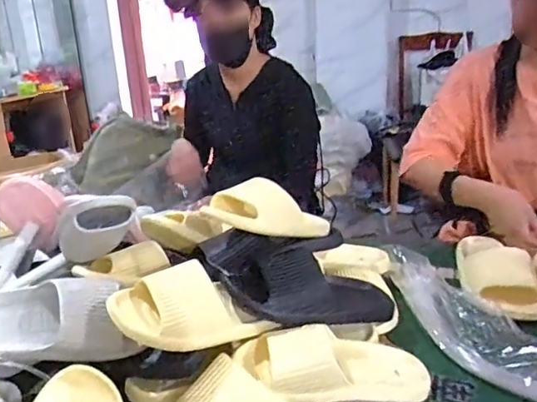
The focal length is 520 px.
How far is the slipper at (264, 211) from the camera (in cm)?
76.5
